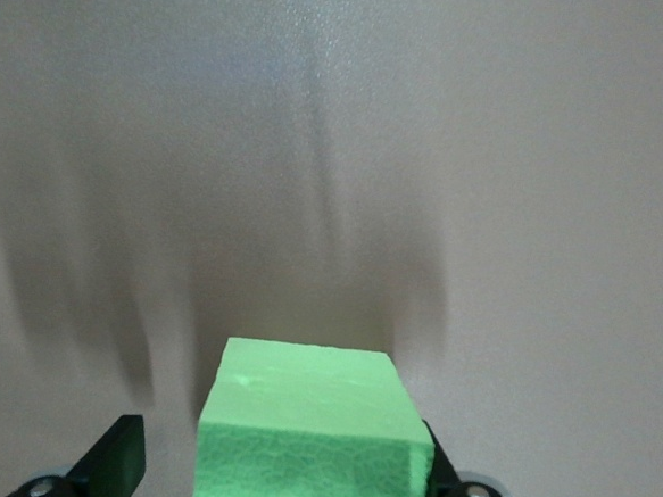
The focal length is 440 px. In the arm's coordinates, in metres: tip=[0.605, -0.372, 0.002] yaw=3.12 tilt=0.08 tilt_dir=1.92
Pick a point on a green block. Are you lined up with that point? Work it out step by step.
Green block: at (305, 446)
Where the gripper would land: (275, 430)
Offset right in the picture ≈ 0.009 m
Offset up in the picture ≈ 0.027 m, ignoring height (the point only appears below the landing spot because of the viewpoint)
Picture right, in the arm's axes = (cos(yaw), sin(yaw)) = (cos(3.12), sin(3.12)) = (-1.000, 0.022)
Picture up, in the arm's axes = (-sin(yaw), cos(yaw)) = (-0.022, -1.000)
Move = offset right × picture right + offset up × picture up = 0.009 × (-1.000, 0.022) + 0.027 × (-0.022, -1.000) = (-0.010, -0.027) m
New position = tip + move = (0.605, -0.372) + (-0.010, -0.027) = (0.595, -0.399) m
Length of the move = √((-0.010)² + (-0.027)²) = 0.029 m
Lined up (within 0.02 m)? 0.029 ≥ 0.02, so no
